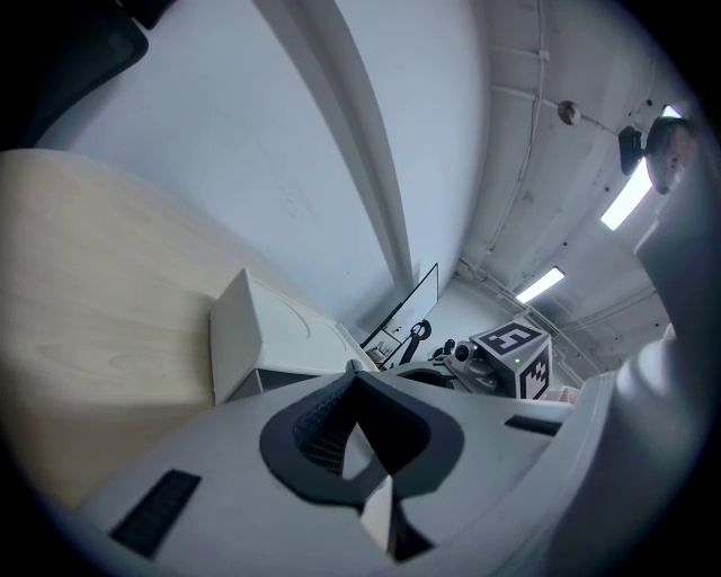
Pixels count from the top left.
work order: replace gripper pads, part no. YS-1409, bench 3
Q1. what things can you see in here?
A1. gripper, white box, wooden surface, marker cube, ceiling lights, white wall

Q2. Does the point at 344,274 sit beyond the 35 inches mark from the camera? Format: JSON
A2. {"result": true}

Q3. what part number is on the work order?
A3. the part number is YS-1409.

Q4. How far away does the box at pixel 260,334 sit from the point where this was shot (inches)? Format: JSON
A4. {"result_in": 4.6}

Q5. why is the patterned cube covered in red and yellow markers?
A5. the markers are actually black and white

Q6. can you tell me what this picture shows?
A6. it's a fisheye view over a grey and black gripper, with a white box on a pale wooden surface, a white wall, and a cube with black and white markers in a room with ceiling lights.

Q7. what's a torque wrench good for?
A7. it lets you tighten a bolt or nut to a set torque so it isn't too loose or too tight.

